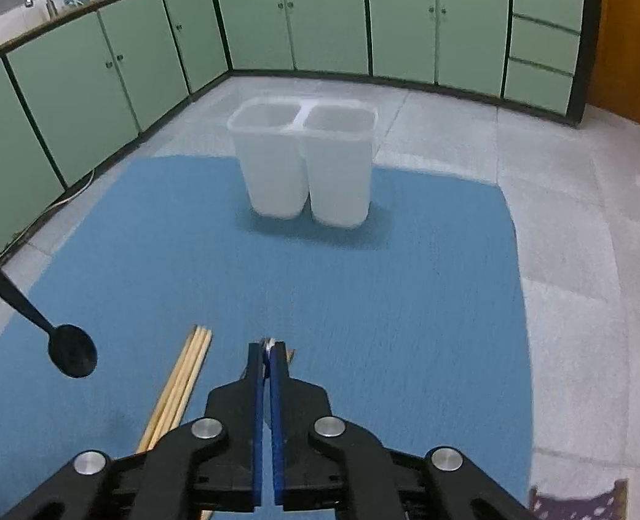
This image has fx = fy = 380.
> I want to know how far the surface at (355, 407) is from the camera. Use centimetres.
That's 29.2 cm.
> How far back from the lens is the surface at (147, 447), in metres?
About 0.263 m from the camera.
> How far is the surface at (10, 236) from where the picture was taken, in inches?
Somewhere near 45.8 in.
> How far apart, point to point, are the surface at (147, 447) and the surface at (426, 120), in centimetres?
Approximately 173.9 cm.
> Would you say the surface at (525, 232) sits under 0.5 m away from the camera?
Nope.
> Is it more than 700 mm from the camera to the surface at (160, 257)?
Nope.
